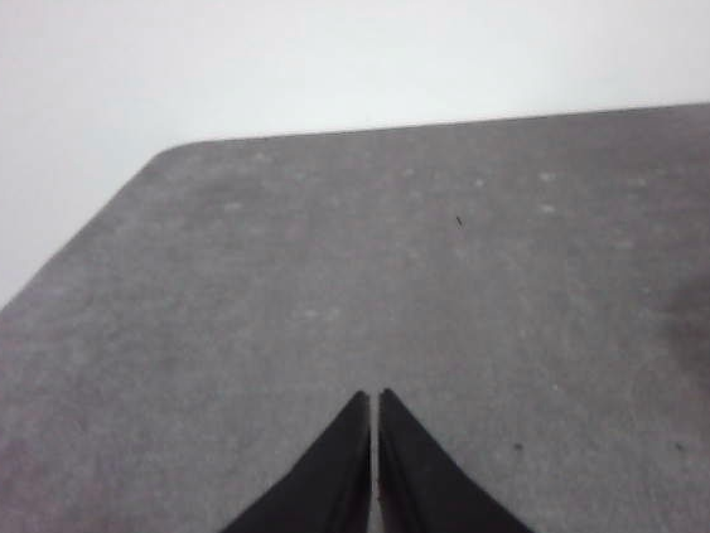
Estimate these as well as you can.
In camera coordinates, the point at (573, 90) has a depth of 26.9 inches.
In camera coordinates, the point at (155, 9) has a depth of 25.7 inches.
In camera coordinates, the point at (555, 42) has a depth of 25.8 inches.
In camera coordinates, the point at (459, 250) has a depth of 17.1 inches.
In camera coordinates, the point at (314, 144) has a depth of 27.1 inches.
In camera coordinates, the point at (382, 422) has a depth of 4.1 inches.
